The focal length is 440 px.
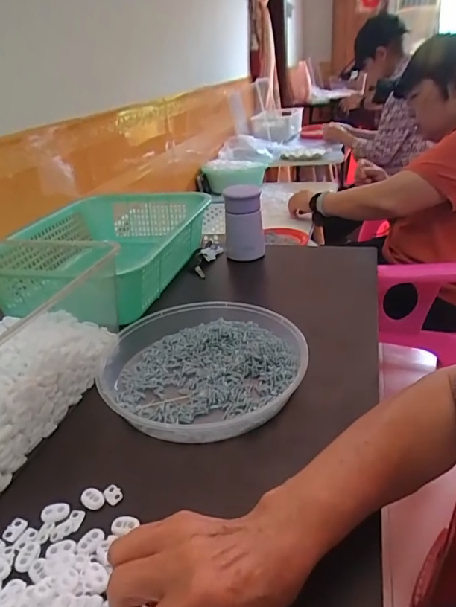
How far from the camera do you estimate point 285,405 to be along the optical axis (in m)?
0.463

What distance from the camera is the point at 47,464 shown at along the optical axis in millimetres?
420

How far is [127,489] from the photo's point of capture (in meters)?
0.389

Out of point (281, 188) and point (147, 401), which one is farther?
point (281, 188)

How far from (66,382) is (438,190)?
0.933 meters

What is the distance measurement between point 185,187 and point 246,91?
800 millimetres

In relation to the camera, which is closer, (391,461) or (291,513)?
(291,513)

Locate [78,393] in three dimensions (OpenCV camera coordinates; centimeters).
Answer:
(-16.9, 10.3, 50.1)

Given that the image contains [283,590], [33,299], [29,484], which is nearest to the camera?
[283,590]

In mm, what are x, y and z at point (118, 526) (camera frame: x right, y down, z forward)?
(-88, 179, 355)

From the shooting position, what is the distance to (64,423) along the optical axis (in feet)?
1.554

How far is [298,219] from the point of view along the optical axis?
4.362 feet

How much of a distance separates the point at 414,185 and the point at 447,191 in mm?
88

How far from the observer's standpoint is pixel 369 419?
35.9cm

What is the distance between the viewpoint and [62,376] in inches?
18.17

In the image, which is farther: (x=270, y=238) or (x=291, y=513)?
(x=270, y=238)

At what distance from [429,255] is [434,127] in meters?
0.355

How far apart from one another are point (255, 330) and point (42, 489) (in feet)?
0.988

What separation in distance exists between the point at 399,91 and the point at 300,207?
409 mm

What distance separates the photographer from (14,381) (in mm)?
424

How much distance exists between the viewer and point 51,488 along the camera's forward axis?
0.394 meters

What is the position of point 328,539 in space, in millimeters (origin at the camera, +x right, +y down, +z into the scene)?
(64, 152, 283)

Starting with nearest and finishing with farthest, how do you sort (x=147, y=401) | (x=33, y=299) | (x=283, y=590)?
(x=283, y=590) < (x=147, y=401) < (x=33, y=299)
